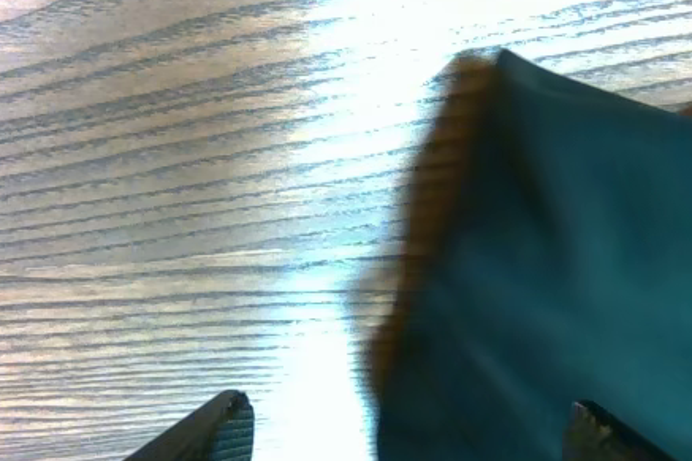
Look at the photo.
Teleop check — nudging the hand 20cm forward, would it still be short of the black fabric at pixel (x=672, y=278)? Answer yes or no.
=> No
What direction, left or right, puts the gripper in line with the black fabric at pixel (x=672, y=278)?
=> right
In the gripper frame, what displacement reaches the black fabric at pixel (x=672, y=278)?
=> 9.7cm right / 2.5cm down / 9.4cm forward
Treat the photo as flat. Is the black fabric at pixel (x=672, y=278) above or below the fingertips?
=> Above
